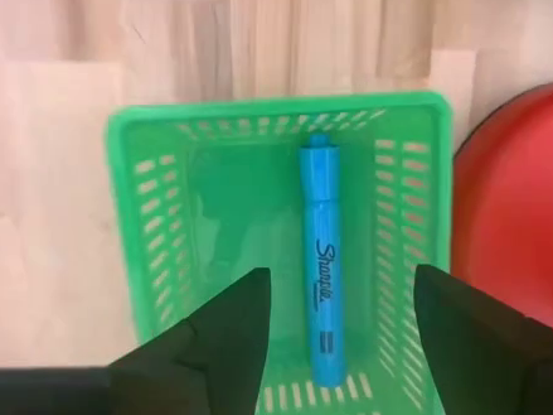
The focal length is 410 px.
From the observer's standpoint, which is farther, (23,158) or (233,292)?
(23,158)

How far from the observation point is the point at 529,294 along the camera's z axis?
19.1cm

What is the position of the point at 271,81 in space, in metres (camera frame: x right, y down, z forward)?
(-0.002, -0.057, 0.185)

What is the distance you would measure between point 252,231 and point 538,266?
13.9 centimetres

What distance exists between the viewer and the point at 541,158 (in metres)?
0.176

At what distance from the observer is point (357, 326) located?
0.208 m

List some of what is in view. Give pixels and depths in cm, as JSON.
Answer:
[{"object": "green bin", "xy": [153, 211], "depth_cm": 15.1}, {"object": "blue marker", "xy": [320, 276], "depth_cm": 18.6}]

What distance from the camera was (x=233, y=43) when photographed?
18.1 centimetres

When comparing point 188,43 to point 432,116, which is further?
point 188,43

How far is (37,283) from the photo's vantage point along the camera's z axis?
0.642 feet

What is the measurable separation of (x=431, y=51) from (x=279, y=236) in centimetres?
11.4

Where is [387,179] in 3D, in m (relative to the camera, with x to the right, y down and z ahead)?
(0.049, -0.012, 0.175)

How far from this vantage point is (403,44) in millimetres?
186

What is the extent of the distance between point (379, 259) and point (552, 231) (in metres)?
0.084

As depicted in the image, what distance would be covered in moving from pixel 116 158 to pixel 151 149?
22 millimetres

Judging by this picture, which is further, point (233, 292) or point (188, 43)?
point (188, 43)

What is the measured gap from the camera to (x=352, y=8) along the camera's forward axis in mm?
181

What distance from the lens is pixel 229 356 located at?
0.065m
